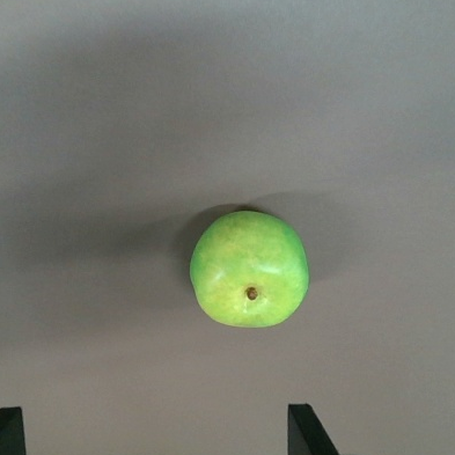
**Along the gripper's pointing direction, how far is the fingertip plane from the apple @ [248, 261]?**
Around 12.8 centimetres

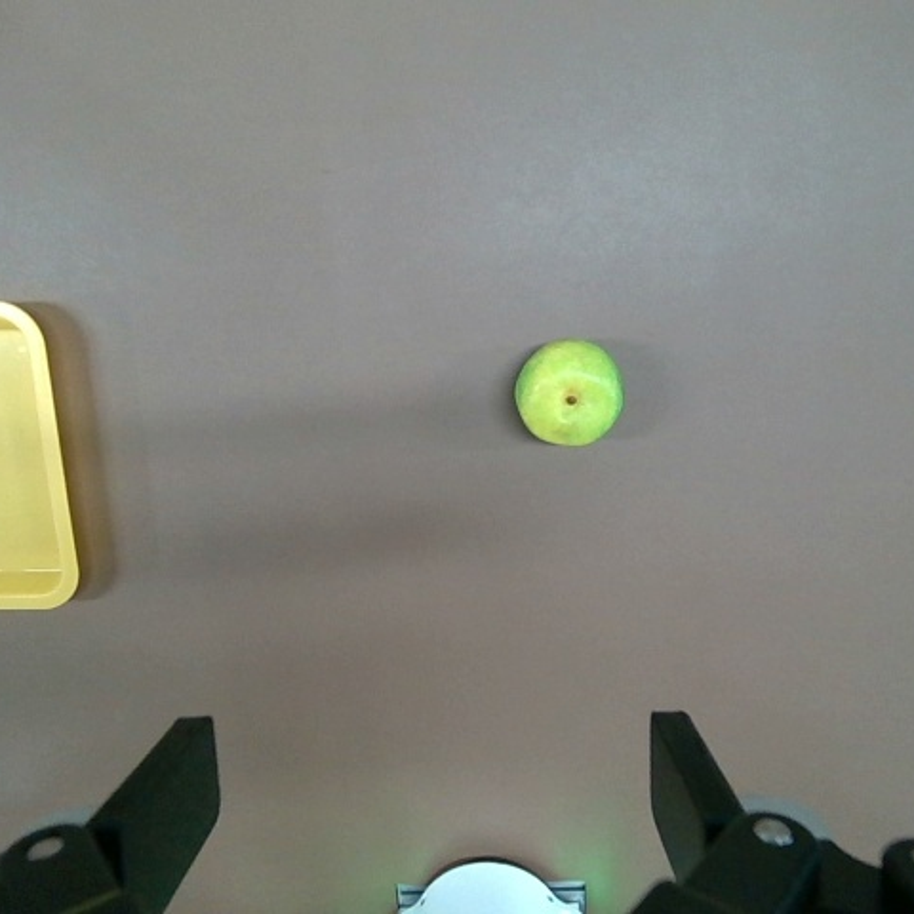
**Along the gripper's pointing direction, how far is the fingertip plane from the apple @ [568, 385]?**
Around 38.9 centimetres

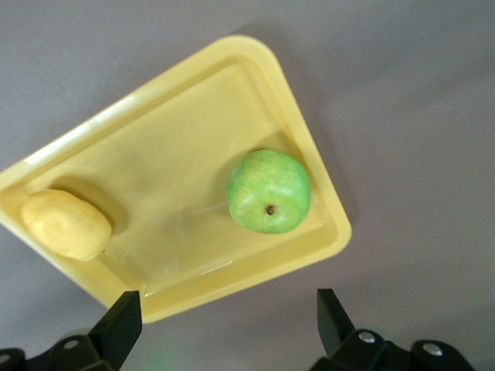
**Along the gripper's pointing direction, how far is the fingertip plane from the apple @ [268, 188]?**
Around 10.0 centimetres

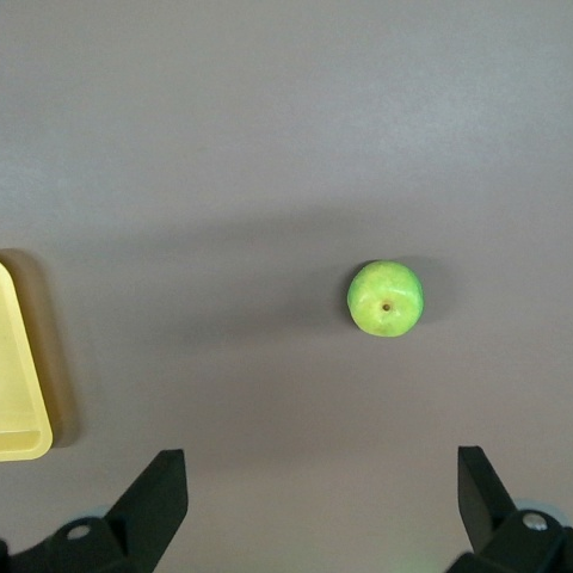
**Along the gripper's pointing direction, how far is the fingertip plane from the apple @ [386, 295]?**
Around 31.6 centimetres

